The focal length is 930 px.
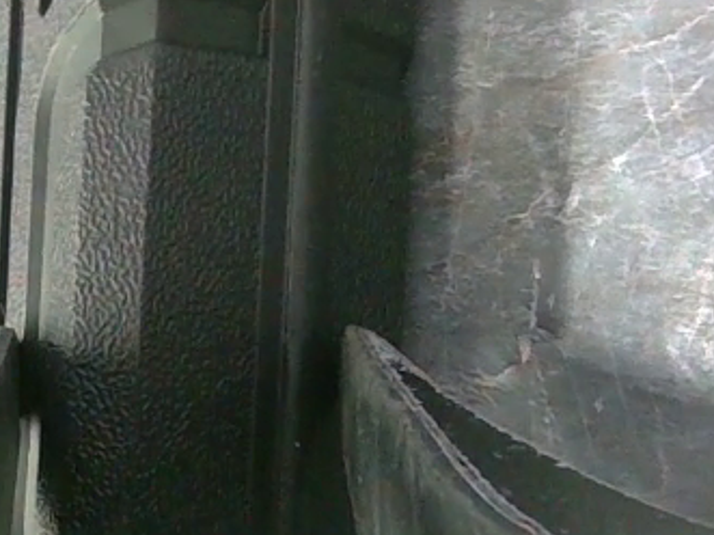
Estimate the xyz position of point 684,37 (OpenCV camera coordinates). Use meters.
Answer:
(0.045, -0.032, 0.139)

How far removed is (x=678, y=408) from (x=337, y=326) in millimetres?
49

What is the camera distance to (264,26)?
144mm

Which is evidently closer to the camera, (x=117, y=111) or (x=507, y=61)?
(x=117, y=111)

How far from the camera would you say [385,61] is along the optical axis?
0.163 meters

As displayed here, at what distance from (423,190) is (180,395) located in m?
0.064

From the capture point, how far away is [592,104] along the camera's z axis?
0.149 meters

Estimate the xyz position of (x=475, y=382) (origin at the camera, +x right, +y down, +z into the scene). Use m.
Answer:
(0.019, 0.019, 0.162)

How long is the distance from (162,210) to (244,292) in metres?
0.017

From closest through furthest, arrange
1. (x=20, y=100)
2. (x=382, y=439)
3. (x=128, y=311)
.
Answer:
(x=382, y=439) < (x=128, y=311) < (x=20, y=100)

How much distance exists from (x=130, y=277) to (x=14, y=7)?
0.068 m

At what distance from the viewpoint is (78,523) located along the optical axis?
0.080 m

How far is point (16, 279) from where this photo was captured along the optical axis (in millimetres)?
152

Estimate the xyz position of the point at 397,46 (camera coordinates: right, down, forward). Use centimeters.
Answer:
(0.7, -3.9, 16.5)

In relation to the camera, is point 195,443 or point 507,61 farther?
point 507,61

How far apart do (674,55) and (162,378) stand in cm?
8.6

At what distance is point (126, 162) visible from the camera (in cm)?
13.2

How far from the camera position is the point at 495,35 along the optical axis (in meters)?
0.163

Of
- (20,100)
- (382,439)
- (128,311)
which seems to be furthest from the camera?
(20,100)

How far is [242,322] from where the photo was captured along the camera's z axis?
13.7 cm

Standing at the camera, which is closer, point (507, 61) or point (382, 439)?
point (382, 439)

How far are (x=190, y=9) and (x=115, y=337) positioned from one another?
0.050m

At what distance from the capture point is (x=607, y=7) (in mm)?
148
